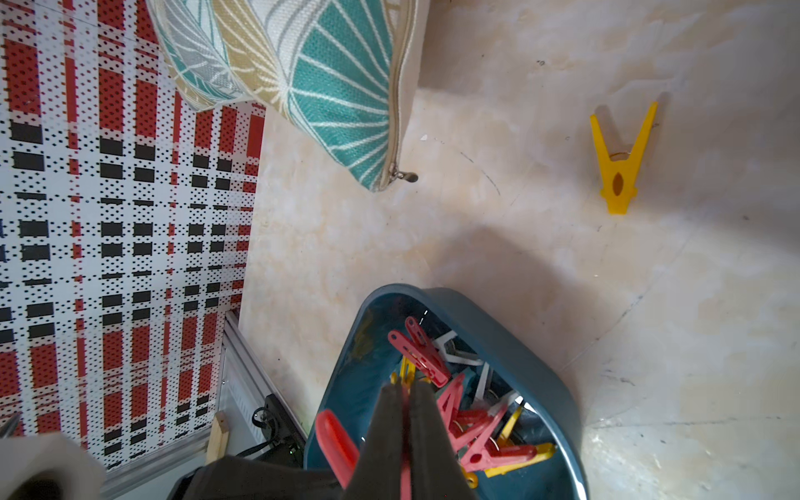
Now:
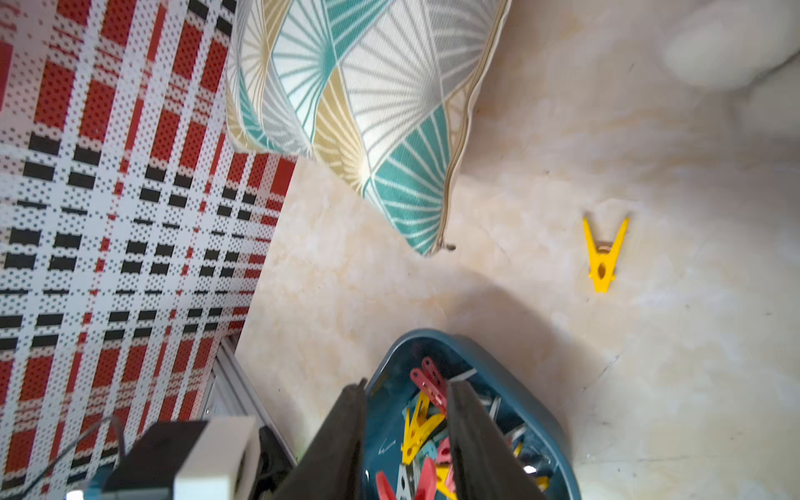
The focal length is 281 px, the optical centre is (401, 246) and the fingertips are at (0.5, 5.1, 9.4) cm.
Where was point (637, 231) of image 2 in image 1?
[670, 121]
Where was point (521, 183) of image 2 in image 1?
[508, 87]
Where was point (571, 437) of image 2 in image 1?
[580, 398]
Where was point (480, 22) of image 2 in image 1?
out of view
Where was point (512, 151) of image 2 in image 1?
[496, 45]
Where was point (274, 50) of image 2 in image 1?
out of view
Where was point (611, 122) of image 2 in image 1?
out of view
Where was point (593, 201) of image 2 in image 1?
[606, 90]
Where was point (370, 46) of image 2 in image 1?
out of view
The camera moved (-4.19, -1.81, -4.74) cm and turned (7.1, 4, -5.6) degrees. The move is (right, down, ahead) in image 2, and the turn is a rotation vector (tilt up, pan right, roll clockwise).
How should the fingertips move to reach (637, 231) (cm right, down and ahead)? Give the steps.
Same point in image 1: (670, 121)
Lens distortion: small, but non-square pixels can throw off triangulation
Estimated depth ≈ 21.0 cm
Right of the camera = (x - centre x) · depth / focal length = (637 - 401) · 21.0 / 281 = 17.6 cm
Down from the camera = (y - centre y) · depth / focal length = (231 - 246) · 21.0 / 281 = -1.1 cm
Offset = (right, down, depth) - fingertips = (17.6, -1.1, 21.0) - (0.5, 5.1, 9.4) = (17.1, -6.2, 11.6) cm
Between the fingers? no
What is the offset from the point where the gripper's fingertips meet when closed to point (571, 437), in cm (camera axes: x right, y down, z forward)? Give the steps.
Same point in image 1: (580, 398)
Lens distortion: small
With the camera's turn undone = (580, 398) rotated by (-7.1, -4, 5.6) degrees = (549, 456)
Shift in x = 549 - 571 = -22 px
Pixels from centre = 549 - 401 = 148 px
Depth = (focal length · move right - pixels from centre · move ahead) / shift = (281 · (-4.19) - 148 · (-4.74)) / (-22) = (-1177.39 - (-701.52)) / (-22) = -475.87 / (-22) = 21.6 cm
Right of the camera ≈ 13.1 cm
Down from the camera ≈ 13.7 cm
Offset = (right, down, depth) - fingertips = (13.1, 13.7, 21.6) - (0.5, 5.1, 9.4) = (12.6, 8.6, 12.2) cm
Between the fingers? no
